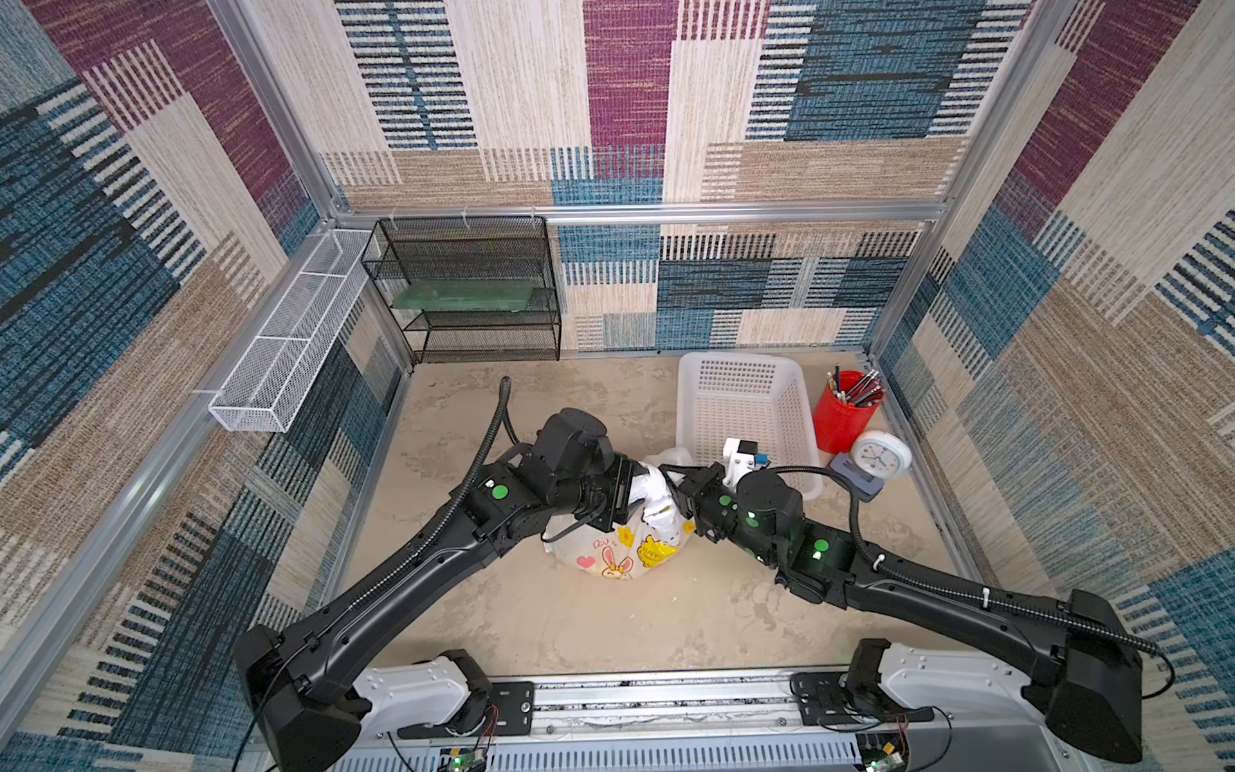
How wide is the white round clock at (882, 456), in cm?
10.7
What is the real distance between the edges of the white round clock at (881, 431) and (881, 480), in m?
0.106
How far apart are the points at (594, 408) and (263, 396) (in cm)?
64.6
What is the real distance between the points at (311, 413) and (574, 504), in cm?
62.0
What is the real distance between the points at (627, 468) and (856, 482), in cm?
56.2
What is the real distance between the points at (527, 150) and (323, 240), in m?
0.409
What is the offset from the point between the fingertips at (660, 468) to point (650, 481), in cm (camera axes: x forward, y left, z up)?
-5.0, 1.7, -1.2
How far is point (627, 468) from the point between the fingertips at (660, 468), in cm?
11.7
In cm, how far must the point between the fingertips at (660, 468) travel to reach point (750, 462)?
13.2
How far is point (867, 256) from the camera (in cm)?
107.4
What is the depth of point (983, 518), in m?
0.914
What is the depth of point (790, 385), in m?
1.062
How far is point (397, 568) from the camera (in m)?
0.429
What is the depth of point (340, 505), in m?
0.972
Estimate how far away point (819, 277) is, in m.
1.117
